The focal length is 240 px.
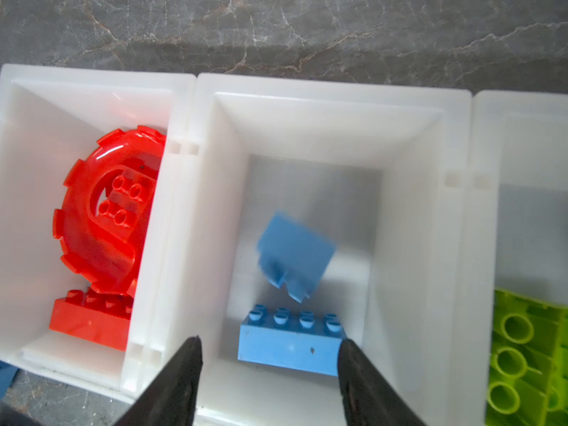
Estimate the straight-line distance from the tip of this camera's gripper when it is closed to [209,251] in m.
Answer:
0.057

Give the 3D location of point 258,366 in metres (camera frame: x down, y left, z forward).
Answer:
(0.100, 0.018, 0.166)

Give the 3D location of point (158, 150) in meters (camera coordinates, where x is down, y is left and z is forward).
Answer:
(-0.038, 0.081, 0.150)

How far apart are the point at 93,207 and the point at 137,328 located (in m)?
0.090

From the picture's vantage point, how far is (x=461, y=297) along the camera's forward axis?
9.2cm

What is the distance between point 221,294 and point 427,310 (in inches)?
4.54

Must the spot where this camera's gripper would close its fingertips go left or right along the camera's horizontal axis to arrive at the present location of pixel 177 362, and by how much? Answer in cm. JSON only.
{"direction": "left", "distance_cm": 2.8}

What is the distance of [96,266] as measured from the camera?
0.462 feet

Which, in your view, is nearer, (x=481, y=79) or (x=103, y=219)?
(x=103, y=219)

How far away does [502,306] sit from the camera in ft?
0.426

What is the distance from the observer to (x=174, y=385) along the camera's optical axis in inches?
2.61

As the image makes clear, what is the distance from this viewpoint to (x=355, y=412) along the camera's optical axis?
0.080 m

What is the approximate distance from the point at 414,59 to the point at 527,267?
0.502 ft

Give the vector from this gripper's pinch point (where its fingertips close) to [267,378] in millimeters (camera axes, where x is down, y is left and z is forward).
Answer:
(52, 5, 63)

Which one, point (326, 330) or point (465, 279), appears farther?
point (326, 330)

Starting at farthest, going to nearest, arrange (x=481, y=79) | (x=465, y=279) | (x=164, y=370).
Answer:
(x=481, y=79)
(x=465, y=279)
(x=164, y=370)

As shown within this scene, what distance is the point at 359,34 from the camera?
0.191m

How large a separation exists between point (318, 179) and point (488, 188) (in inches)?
3.90

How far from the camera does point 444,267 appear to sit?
0.094 metres

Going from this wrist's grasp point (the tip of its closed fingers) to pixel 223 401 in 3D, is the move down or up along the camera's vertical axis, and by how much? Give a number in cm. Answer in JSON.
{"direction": "down", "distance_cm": 4.8}

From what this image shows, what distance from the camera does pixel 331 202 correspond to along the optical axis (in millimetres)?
176

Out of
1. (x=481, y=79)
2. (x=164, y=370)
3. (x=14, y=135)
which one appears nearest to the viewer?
(x=164, y=370)

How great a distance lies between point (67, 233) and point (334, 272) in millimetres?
178

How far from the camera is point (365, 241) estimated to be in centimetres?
17.1

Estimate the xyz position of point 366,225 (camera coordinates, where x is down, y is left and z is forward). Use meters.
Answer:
(0.008, -0.058, 0.172)

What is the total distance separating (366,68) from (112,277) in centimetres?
22.5

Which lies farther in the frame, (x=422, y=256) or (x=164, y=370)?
(x=422, y=256)
